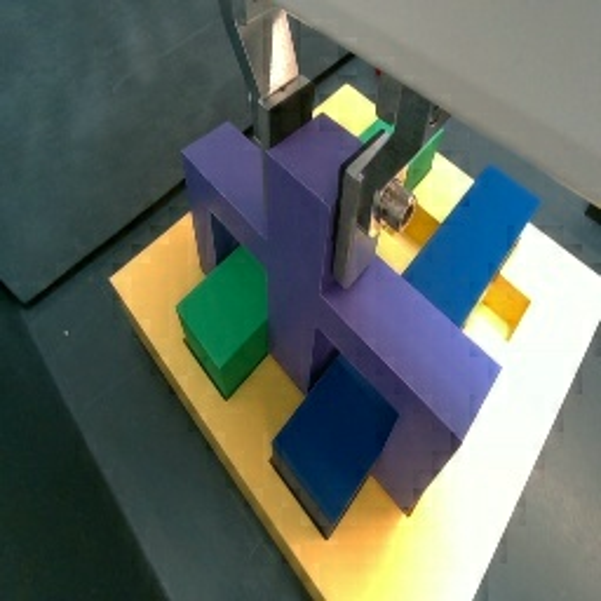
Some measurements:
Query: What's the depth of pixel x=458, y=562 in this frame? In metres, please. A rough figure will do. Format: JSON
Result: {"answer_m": 0.17}
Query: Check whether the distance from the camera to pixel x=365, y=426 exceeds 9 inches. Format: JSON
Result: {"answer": false}
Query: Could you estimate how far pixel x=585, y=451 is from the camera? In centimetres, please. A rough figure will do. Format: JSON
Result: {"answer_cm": 24}
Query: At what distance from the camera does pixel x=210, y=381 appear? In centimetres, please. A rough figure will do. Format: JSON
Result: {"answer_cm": 20}
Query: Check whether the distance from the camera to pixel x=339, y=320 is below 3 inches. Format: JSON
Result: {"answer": false}
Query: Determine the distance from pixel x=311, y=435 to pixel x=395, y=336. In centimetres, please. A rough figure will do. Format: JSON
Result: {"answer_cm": 5}
